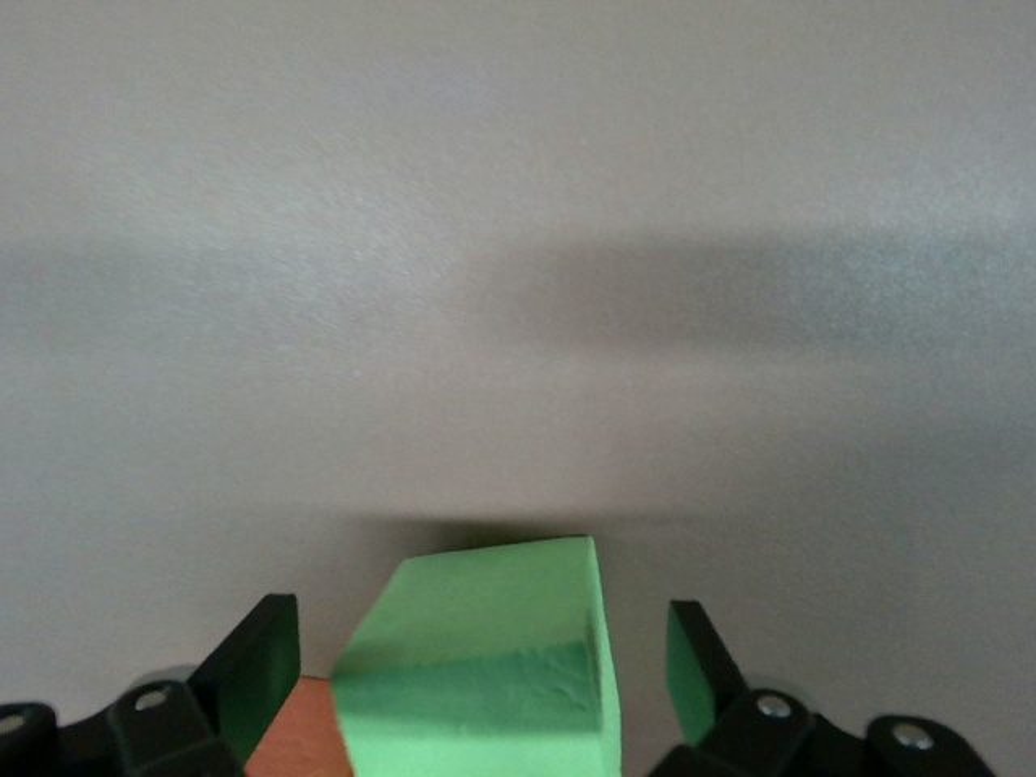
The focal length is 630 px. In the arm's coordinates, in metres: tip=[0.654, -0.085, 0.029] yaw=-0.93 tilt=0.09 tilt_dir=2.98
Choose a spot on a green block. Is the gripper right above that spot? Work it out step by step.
Green block: pixel (488, 664)
Going straight down, the gripper lands at: (483, 632)
Gap right in the image ≈ 0.005 m
Gap up in the image ≈ 0.008 m (as if seen from straight overhead; perspective puts the point's pixel below the landing spot)
Image right, in the arm's axes = (cos(yaw), sin(yaw)) = (cos(-0.93), sin(-0.93)) = (0.598, -0.802)
Image up, in the arm's axes = (-sin(yaw), cos(yaw)) = (0.802, 0.598)
Move = gap right · image right + gap up · image up = 0.005 · (0.598, -0.802) + 0.008 · (0.802, 0.598) = (0.009, 0.001) m
Goal = tip + move = (0.654, -0.085) + (0.009, 0.001) = (0.663, -0.084) m
Distance to move = √(0.009² + 0.001²) = 0.009 m
Lined up (within 0.02 m)? 0.009 < 0.02, so yes
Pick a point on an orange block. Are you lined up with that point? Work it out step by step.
Orange block: pixel (293, 737)
Going straight down, the gripper lands at: (483, 632)
Gap right in the image ≈ -0.059 m
Gap up in the image ≈ -0.039 m
Image right, in the arm's axes = (cos(yaw), sin(yaw)) = (cos(-0.93), sin(-0.93)) = (0.598, -0.802)
Image up, in the arm's axes = (-sin(yaw), cos(yaw)) = (0.802, 0.598)
Move = gap right · image right + gap up · image up = -0.059 · (0.598, -0.802) + (-0.039) · (0.802, 0.598) = (-0.067, 0.024) m
Goal = tip + move = (0.654, -0.085) + (-0.067, 0.024) = (0.587, -0.061) m
Distance to move = √((-0.067)² + 0.024²) = 0.071 m
Lined up (within 0.02 m)? 0.071 ≥ 0.02, so no
